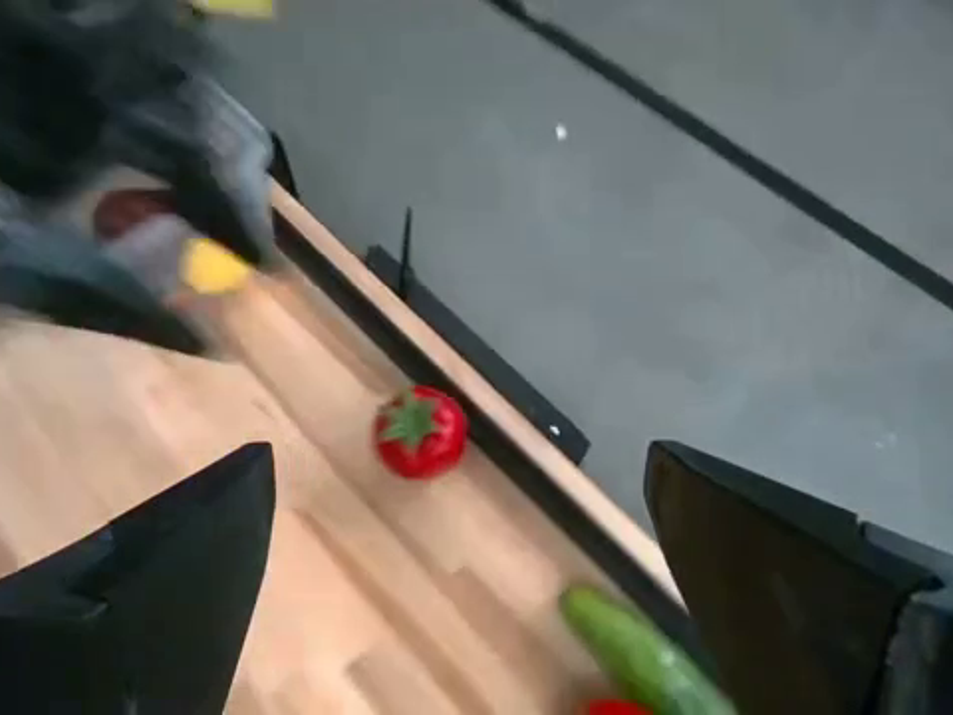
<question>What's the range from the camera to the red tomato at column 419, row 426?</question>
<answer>About 46.5cm.</answer>
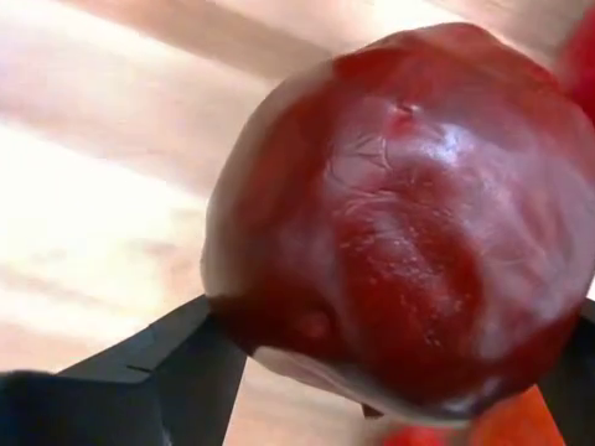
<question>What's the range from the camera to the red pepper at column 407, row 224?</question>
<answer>About 6.3cm.</answer>
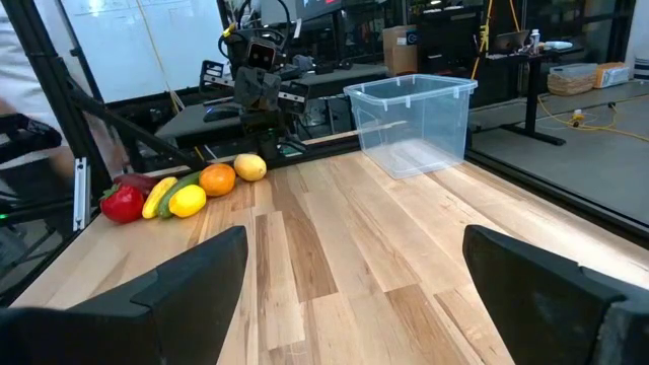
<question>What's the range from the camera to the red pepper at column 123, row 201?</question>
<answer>About 58.0cm.</answer>
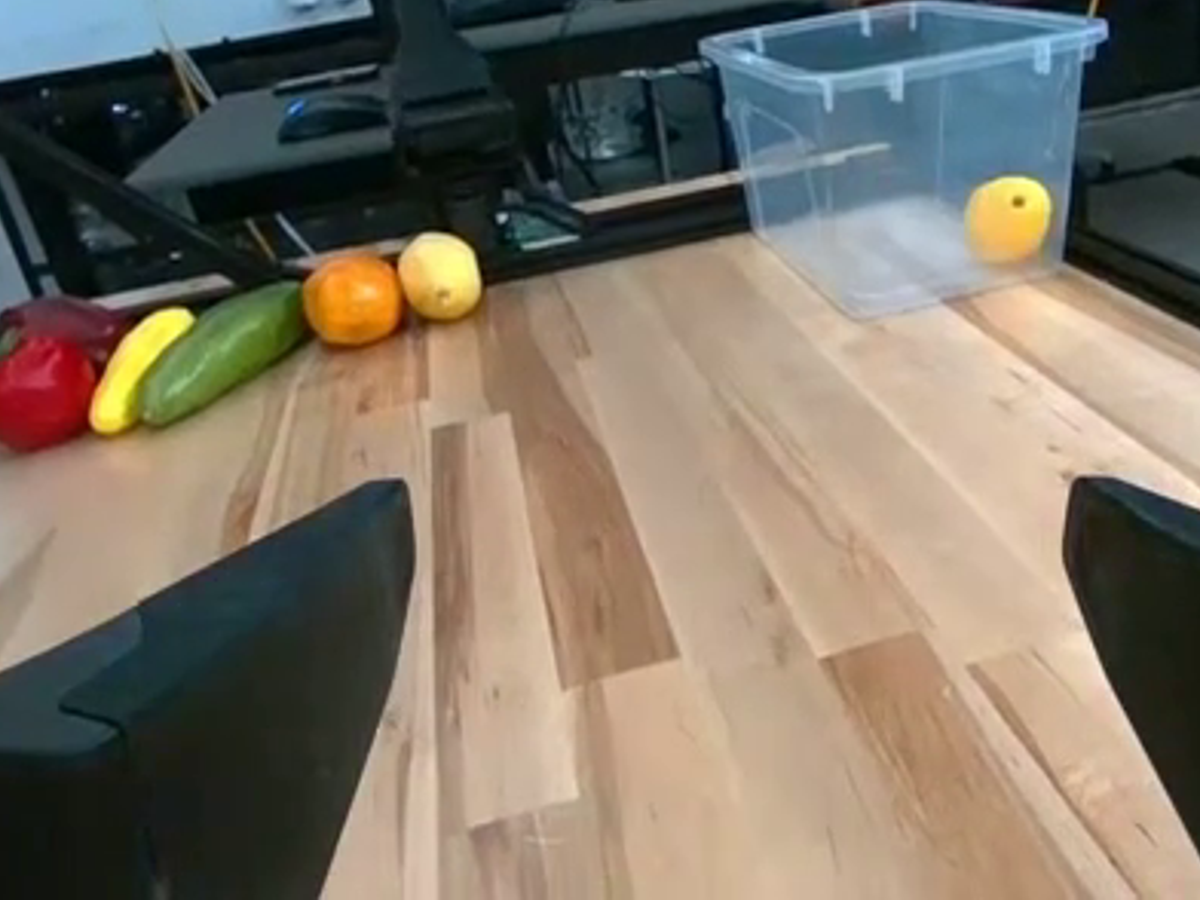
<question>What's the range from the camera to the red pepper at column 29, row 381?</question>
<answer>About 57.7cm.</answer>
